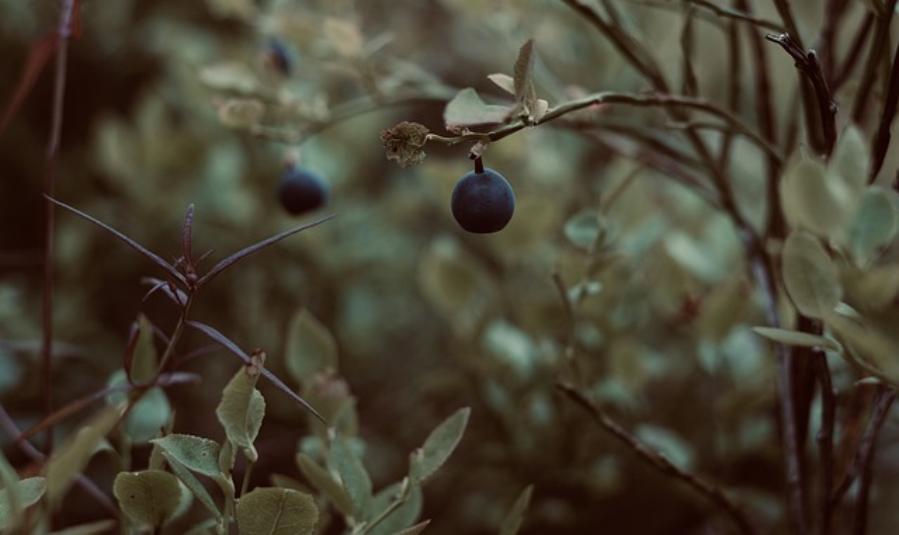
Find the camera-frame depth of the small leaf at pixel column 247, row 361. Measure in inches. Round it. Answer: 8 inches
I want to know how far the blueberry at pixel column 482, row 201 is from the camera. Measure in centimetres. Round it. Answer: 20 centimetres
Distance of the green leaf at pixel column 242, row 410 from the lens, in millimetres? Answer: 196 millimetres
